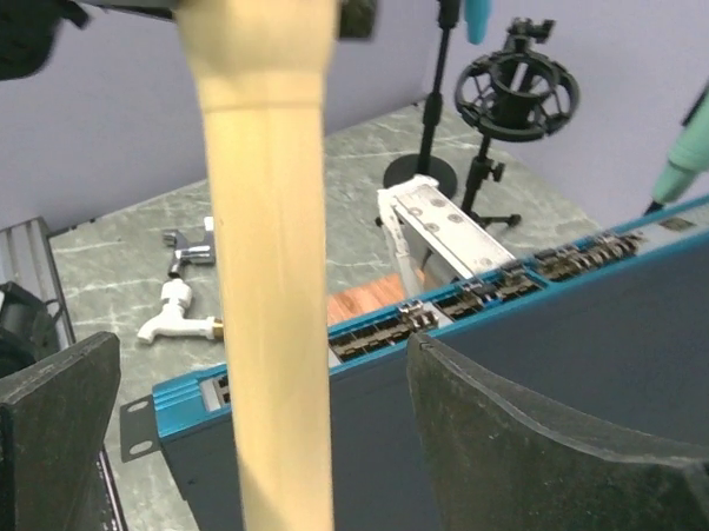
<question>If the shock-mount stand at [508, 114] were pushed sideways toward the image's middle, would it go left or right?</question>
<answer>Left</answer>
<question>For the longest reach from an image edge to the shock-mount stand at [508, 114], should the arm enter from the left or right edge?</question>
<answer>Left</answer>
